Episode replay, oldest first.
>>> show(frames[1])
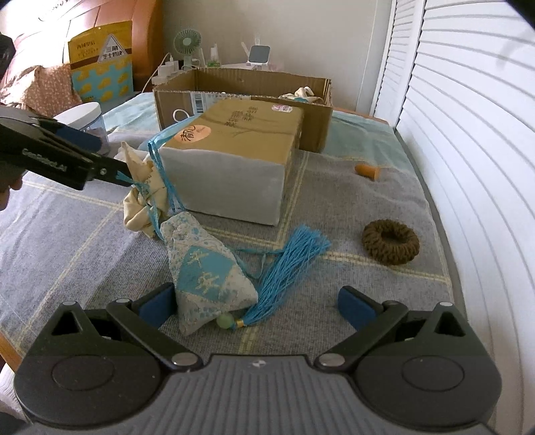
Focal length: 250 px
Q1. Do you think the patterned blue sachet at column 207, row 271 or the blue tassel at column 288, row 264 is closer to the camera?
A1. The patterned blue sachet.

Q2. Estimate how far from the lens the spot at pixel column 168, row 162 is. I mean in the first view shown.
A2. 17.5 cm.

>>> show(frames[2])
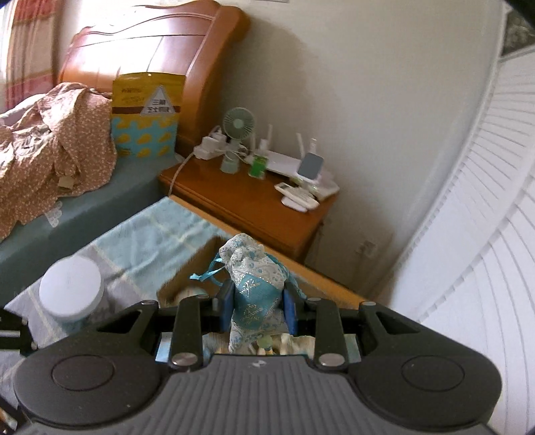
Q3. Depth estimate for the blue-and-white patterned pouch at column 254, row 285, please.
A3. 12.7 cm.

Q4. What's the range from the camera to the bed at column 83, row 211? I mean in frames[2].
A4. 56.3 cm.

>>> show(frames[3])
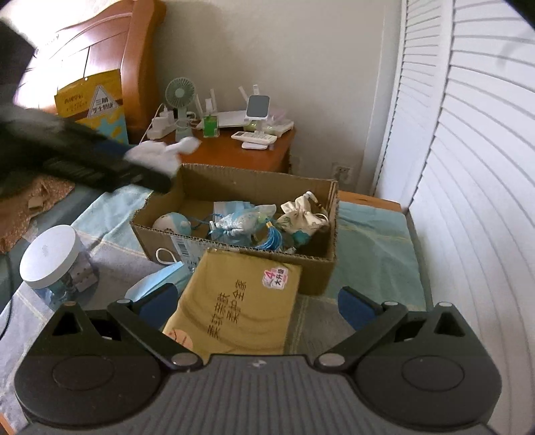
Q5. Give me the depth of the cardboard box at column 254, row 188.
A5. 34.4 cm.

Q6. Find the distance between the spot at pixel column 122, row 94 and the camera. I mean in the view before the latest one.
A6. 63.3 cm.

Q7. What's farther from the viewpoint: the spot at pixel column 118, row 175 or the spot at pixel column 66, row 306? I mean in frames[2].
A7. The spot at pixel column 118, row 175.

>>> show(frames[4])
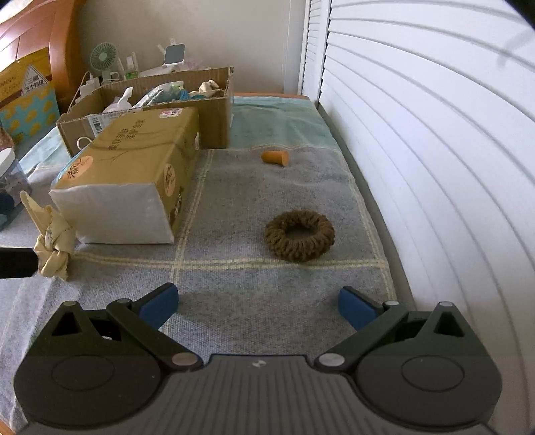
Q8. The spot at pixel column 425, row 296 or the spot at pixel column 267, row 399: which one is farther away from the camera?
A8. The spot at pixel column 425, row 296.

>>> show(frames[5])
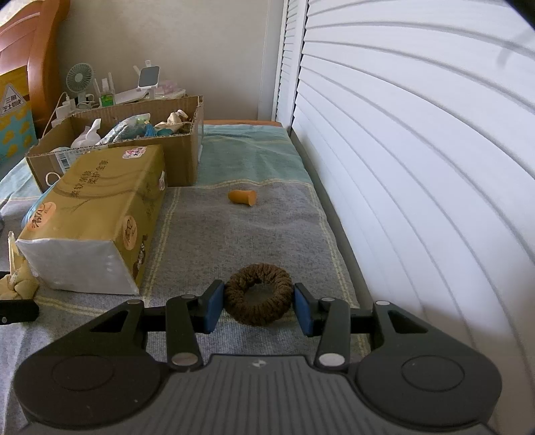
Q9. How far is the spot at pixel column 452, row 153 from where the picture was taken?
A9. 9.9 cm.

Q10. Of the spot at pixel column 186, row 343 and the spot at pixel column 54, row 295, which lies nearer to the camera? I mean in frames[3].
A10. The spot at pixel column 186, row 343.

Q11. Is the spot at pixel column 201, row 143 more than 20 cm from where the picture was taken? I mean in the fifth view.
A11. Yes.

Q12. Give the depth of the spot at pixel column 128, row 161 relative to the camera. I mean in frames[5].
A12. 18.8 cm.

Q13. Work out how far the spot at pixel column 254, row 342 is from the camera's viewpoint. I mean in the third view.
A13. 16.8 cm.

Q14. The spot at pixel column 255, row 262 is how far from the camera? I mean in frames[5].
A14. 18.9 cm.

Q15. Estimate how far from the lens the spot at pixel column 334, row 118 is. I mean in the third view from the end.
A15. 81.2 cm.

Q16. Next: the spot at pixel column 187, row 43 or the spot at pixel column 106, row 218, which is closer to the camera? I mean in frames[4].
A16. The spot at pixel column 106, row 218.

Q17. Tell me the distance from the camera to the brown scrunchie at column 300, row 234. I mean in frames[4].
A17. 17.4 cm.

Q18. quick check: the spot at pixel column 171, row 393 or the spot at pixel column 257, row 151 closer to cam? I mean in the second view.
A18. The spot at pixel column 171, row 393.

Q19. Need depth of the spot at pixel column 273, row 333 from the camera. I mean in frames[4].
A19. 13.4 cm.

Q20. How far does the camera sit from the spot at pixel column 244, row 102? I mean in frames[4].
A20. 37.5 cm.

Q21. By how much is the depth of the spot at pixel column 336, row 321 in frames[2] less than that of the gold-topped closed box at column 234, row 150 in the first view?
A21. 8.7 cm.

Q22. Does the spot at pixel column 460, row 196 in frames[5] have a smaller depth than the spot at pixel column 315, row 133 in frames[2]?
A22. Yes.

